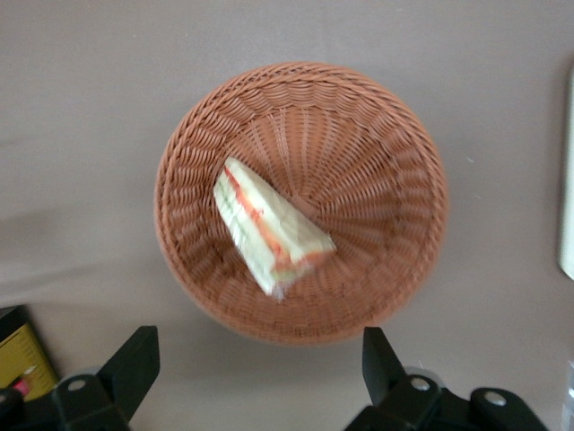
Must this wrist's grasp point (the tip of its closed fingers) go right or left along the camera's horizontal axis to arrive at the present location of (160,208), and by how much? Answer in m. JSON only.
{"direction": "left", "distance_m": 0.119}

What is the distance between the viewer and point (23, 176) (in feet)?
1.316

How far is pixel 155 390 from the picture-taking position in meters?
0.490

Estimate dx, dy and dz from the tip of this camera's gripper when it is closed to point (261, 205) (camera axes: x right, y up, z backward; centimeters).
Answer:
(-1.3, 6.6, -15.4)

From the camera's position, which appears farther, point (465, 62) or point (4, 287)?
point (4, 287)

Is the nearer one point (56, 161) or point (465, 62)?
point (465, 62)

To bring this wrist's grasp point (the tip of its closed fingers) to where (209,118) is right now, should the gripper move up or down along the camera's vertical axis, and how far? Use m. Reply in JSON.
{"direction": "up", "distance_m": 0.148}

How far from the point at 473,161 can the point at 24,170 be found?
0.509 metres

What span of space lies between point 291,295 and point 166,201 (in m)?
0.182

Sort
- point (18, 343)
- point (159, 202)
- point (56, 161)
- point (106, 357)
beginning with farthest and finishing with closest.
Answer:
point (106, 357) → point (18, 343) → point (56, 161) → point (159, 202)

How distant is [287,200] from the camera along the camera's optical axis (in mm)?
381

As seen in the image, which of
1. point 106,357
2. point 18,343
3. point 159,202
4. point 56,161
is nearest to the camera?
point 159,202

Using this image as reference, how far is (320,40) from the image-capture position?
35.0 cm

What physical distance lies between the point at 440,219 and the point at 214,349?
0.329 m

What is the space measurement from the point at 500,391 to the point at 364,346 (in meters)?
0.053

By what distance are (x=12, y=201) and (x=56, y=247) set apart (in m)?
0.071

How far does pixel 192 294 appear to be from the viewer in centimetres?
37.7

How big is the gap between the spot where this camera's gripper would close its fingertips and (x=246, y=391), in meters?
0.377

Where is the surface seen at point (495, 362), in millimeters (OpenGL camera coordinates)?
(275, -189, -461)

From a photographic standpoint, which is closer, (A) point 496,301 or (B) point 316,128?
(B) point 316,128

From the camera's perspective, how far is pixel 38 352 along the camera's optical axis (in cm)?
45.5

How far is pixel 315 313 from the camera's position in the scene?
407 millimetres

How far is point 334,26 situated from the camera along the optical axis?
34.6 centimetres

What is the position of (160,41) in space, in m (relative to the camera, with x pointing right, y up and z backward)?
(-0.132, 0.183, -0.354)

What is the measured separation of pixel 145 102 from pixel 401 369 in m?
0.366

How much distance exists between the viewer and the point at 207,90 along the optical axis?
14.46 inches

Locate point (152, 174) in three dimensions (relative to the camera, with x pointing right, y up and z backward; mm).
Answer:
(-156, 52, -397)
